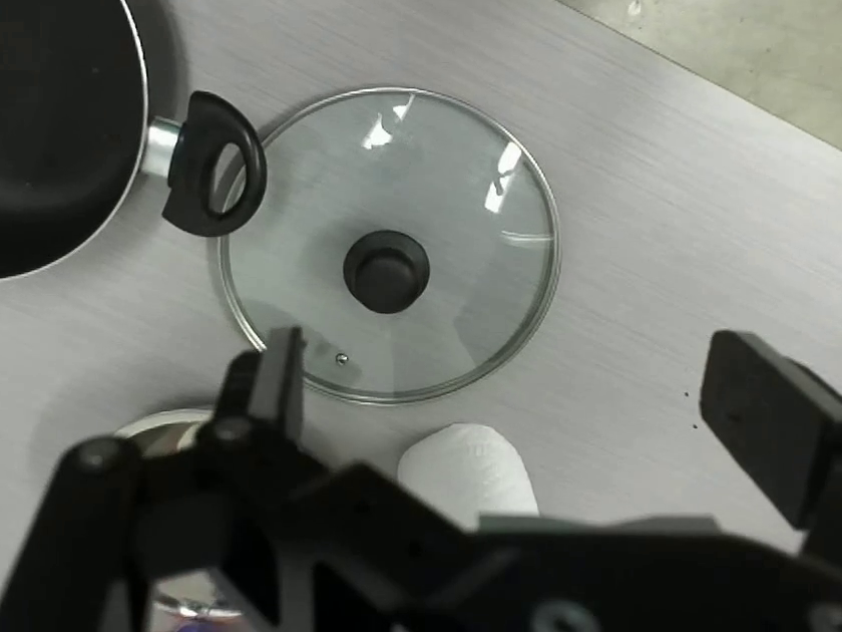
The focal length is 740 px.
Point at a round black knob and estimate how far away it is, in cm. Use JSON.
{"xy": [385, 264], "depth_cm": 48.6}
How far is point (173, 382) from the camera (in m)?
0.597
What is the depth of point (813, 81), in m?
1.312
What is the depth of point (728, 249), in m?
0.530
